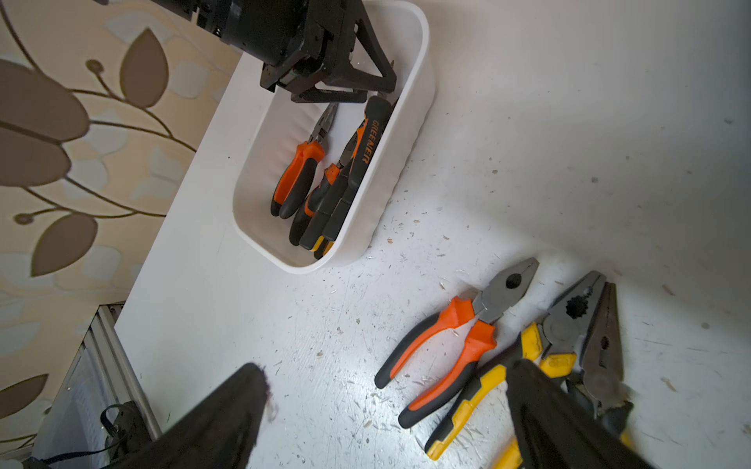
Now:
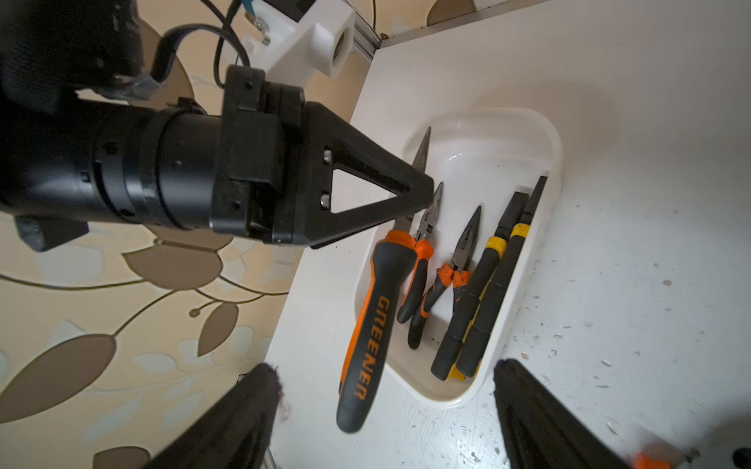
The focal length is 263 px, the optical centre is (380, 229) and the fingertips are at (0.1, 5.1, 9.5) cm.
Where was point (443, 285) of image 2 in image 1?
[328, 183]
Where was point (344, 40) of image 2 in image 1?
out of view
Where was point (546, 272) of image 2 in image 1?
[416, 170]
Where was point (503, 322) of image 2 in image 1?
[363, 191]
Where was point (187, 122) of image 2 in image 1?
out of view
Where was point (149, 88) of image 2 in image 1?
out of view
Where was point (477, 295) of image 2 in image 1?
[349, 177]
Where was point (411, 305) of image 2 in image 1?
[294, 202]
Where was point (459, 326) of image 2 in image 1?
[331, 203]
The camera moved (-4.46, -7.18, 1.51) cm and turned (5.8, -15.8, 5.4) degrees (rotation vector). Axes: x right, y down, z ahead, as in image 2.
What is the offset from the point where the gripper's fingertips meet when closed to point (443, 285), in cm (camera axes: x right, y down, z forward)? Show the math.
Same point in image 1: (328, 183)
Lens distortion: small, but non-square pixels can throw off triangulation
Depth by eye ~ 28.2 cm
Right of the camera ~ 6.7 cm
Down from the camera ~ 5.6 cm
Offset = (right, down, depth) - fingertips = (6.7, 5.6, 28.2) - (0.1, 5.1, 9.5) = (6.6, 0.5, 18.7) cm
Between the fingers? no
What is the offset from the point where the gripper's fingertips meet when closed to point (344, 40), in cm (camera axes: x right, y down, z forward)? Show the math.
Same point in image 1: out of view, so can't triangulate
Depth by eye ~ 16.7 cm
Right of the camera ~ -2.4 cm
Down from the camera ~ -11.2 cm
Offset = (right, down, depth) - fingertips = (-2.4, -11.2, 16.7) - (0.1, 5.1, 9.5) = (-2.5, -16.3, 7.2) cm
Between the fingers? no
